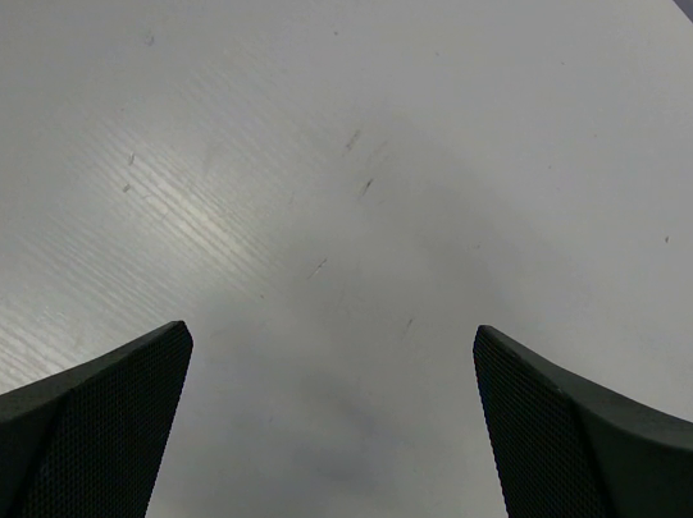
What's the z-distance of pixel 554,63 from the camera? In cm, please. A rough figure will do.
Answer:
It's 33cm away.
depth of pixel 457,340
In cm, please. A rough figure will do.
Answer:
The depth is 30cm.
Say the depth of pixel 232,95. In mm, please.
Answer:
It's about 279mm away.
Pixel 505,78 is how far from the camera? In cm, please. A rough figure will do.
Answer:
About 32cm from the camera.
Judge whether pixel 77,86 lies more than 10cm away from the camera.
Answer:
Yes.
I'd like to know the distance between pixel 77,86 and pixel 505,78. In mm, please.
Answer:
That's roughly 251mm.
